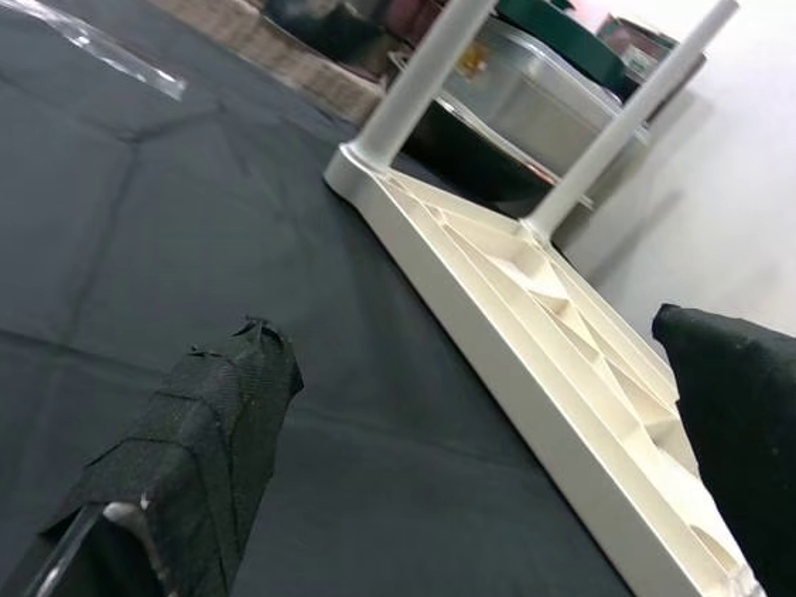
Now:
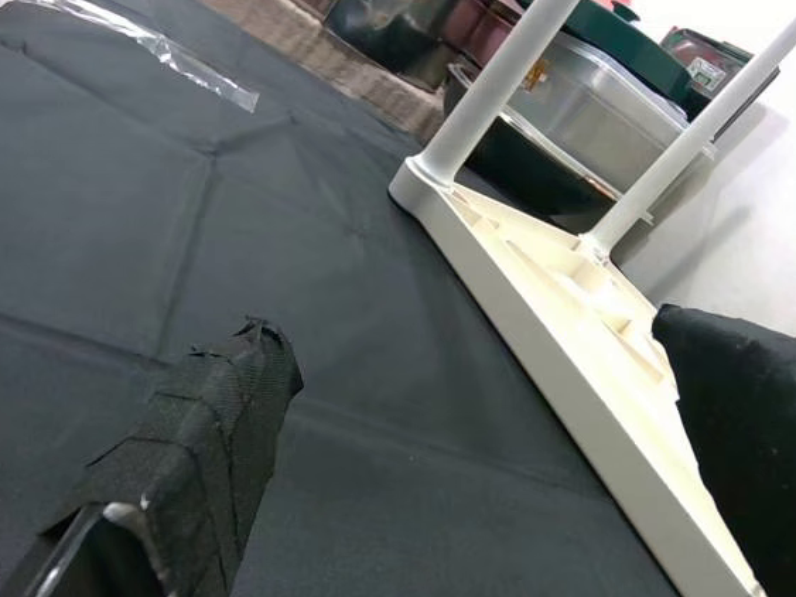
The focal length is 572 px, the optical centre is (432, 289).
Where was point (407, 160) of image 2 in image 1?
[342, 147]
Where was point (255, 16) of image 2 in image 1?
[189, 3]
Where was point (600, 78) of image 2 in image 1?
[536, 66]
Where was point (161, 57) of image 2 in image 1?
[76, 41]
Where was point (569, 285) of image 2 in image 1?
[508, 268]
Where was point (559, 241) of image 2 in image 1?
[498, 226]
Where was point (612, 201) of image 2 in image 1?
[551, 186]
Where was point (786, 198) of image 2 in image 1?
[715, 181]
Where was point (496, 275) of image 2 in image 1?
[432, 259]
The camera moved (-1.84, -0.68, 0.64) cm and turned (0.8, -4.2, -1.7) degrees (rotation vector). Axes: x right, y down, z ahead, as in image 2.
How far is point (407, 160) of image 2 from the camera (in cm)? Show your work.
In image 1: (342, 147)
Lens distortion: small
With the camera's turn undone = (342, 147) rotated by (-0.8, 4.2, 1.7) degrees = (389, 155)
Parallax in x = 389 - 407 = -18 px
Pixels from centre = 389 - 432 = -43 px
Depth = (focal length · move right - pixels from centre · move ahead) / parallax = (572 · (-1.84) - (-43) · 0.64) / (-18) = (-1052.48 - (-27.52)) / (-18) = -1024.96 / (-18) = 56.9 cm
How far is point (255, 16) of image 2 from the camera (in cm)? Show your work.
In image 1: (189, 3)
Lens distortion: small
With the camera's turn undone = (189, 3) rotated by (-0.8, 4.2, 1.7) degrees = (247, 14)
Parallax in x = 247 - 255 = -8 px, too small to triangulate
Depth by eye ≈ 101.1 cm
